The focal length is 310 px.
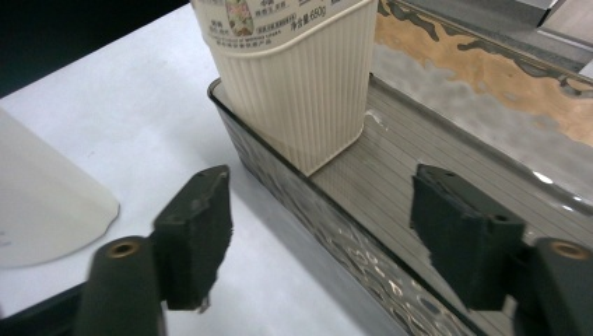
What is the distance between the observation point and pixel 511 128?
0.212 meters

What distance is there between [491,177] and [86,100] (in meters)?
0.378

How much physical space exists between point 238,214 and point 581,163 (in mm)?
227

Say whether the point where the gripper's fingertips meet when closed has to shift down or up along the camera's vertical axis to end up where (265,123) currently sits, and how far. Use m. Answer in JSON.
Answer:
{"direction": "up", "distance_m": 0.031}

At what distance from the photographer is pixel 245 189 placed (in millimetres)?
234

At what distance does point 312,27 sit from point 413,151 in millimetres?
140

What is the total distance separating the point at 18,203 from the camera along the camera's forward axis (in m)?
0.173

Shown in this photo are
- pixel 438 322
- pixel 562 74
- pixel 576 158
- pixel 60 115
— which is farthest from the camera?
pixel 60 115

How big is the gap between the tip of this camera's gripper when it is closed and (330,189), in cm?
11.5

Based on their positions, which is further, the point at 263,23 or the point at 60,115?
the point at 60,115

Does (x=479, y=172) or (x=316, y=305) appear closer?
(x=316, y=305)

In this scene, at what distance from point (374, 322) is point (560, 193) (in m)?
0.156

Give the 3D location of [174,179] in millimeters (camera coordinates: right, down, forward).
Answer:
(-99, 10, 246)

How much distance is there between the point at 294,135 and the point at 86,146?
8.33 inches

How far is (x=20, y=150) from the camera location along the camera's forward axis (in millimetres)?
165

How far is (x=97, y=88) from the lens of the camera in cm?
32.1

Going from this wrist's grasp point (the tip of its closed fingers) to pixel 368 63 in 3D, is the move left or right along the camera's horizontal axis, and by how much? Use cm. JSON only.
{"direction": "right", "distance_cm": 3.6}

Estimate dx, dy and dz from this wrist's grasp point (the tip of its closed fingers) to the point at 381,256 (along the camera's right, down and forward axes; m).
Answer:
(0.026, 0.030, 0.013)

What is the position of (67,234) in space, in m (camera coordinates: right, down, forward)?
(-0.155, 0.045, 0.205)

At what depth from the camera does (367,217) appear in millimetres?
211

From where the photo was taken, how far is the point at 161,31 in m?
0.370

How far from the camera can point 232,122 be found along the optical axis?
0.180m

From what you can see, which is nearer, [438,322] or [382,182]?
[438,322]

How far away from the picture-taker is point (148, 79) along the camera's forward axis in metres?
0.321

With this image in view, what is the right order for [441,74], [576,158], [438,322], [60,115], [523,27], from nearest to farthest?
[438,322] < [576,158] < [441,74] < [60,115] < [523,27]

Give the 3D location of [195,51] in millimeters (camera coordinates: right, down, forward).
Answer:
(-114, -131, 341)

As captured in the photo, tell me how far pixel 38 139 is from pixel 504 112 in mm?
300
